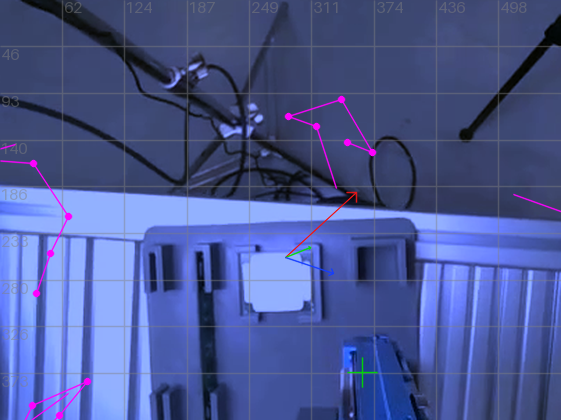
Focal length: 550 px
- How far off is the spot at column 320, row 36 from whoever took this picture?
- Depth: 1257 mm.
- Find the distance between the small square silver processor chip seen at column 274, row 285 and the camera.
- The small square silver processor chip seen at column 274, row 285 sits about 403 mm away.
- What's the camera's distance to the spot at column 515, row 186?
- Depth: 1173 mm.
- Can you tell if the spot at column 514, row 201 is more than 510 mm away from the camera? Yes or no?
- yes
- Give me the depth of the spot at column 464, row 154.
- Depth: 1194 mm.
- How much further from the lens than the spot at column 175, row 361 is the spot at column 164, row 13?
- Approximately 895 mm.
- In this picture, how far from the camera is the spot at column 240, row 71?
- It's about 1283 mm away.
